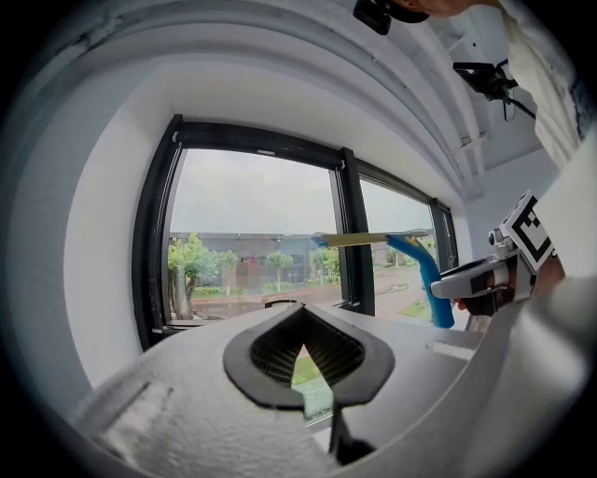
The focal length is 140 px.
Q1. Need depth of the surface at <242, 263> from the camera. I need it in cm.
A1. 55.0 cm

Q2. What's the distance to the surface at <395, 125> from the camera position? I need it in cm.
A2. 58.7 cm

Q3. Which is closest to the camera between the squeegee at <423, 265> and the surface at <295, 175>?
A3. the squeegee at <423, 265>

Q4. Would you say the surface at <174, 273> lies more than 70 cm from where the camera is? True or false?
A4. false

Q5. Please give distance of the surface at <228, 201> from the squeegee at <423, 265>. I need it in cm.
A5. 66.3 cm

